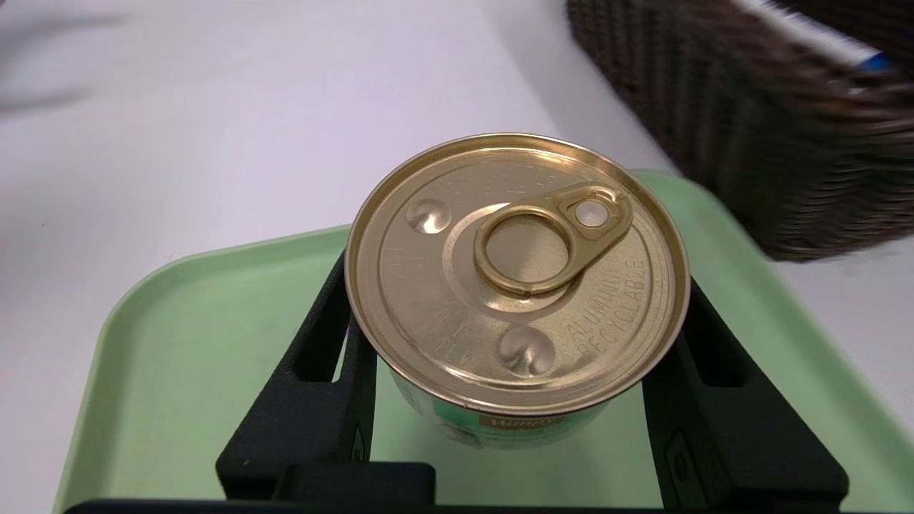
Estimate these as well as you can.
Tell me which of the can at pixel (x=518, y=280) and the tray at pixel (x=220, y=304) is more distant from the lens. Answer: tray
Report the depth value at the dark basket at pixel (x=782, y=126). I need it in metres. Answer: 0.152
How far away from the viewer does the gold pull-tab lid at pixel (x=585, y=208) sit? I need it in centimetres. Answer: 9.6
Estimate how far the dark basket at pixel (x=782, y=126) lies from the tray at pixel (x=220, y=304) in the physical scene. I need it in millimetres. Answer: 227
